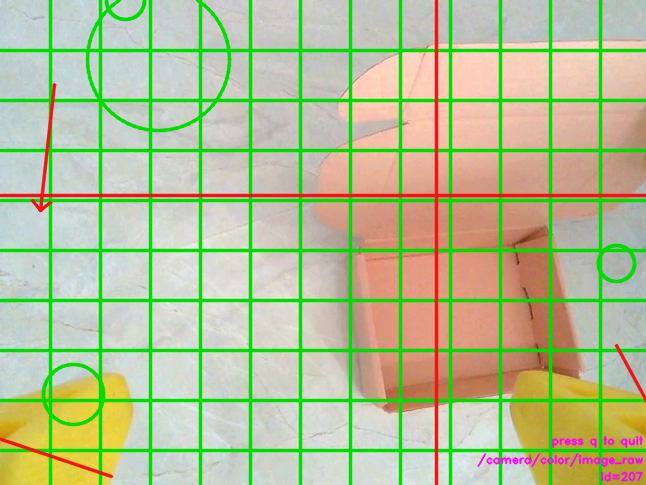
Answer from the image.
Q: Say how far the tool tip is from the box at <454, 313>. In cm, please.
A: Approximately 24.3 centimeters.
